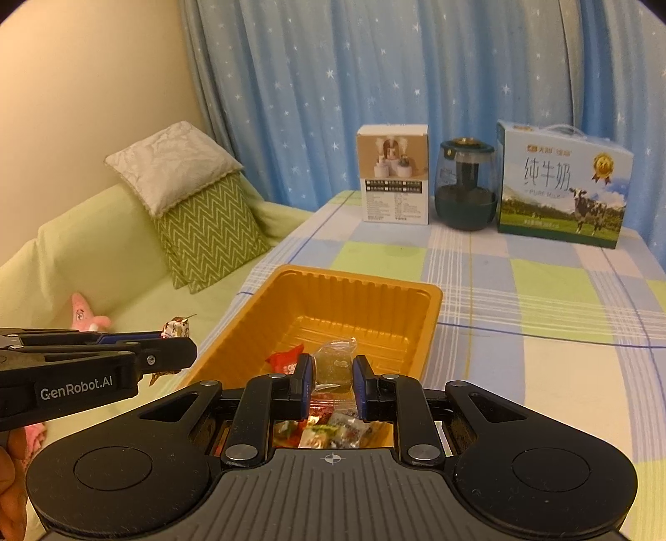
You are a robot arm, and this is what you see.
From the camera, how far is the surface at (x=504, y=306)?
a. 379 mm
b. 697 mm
a.

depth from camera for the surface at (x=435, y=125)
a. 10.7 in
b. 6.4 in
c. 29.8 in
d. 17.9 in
c.

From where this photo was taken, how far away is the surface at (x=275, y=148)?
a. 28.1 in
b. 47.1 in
b.

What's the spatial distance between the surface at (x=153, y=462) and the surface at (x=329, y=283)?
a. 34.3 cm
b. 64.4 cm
a.

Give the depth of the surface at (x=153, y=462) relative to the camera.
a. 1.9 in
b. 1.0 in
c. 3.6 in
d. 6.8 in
a.

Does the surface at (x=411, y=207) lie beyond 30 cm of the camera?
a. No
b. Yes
b.

